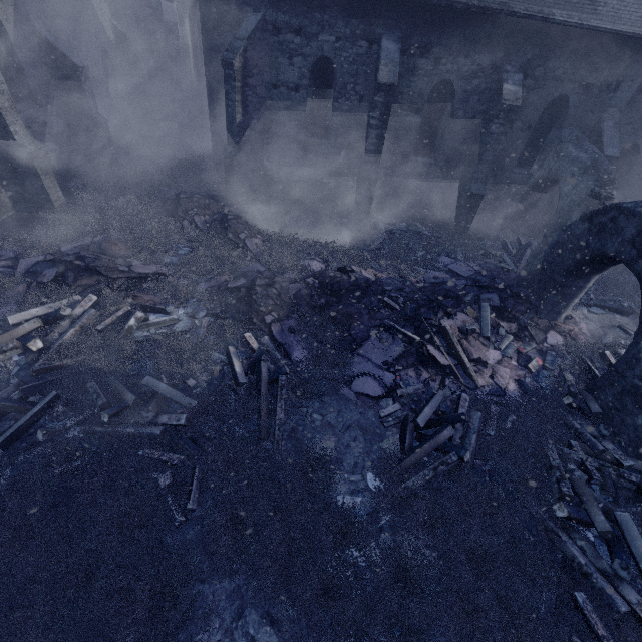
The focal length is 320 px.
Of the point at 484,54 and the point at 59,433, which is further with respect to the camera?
the point at 484,54

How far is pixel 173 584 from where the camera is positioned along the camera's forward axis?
14.5ft

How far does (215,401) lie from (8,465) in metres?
3.26

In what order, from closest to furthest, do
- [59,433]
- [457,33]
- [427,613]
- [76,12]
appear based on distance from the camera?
[427,613], [59,433], [457,33], [76,12]

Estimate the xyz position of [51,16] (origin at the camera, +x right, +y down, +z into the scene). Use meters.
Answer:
(-10.57, -11.94, 12.59)

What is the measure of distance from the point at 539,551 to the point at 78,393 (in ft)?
28.5

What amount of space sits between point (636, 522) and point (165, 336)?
389 inches

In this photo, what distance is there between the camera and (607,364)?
8.51m

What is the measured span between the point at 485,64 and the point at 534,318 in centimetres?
880

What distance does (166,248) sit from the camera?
10.4 metres

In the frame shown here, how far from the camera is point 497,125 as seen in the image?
36.9ft

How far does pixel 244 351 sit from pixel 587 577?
7.15 metres

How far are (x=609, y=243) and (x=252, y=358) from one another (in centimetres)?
892

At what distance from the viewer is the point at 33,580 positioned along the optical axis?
14.1 ft

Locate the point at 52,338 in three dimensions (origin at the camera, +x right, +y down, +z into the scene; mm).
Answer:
(-5963, 390, 7133)

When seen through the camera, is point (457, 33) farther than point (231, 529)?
Yes

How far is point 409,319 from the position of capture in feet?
28.3

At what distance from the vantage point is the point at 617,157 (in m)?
11.7

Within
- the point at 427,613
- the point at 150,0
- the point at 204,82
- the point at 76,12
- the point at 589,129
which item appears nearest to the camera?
the point at 427,613

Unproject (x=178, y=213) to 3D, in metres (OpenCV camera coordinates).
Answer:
(-5.22, -3.94, 11.73)

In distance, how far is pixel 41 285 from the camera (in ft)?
26.9

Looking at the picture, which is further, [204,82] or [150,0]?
[204,82]

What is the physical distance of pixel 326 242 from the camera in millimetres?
11742
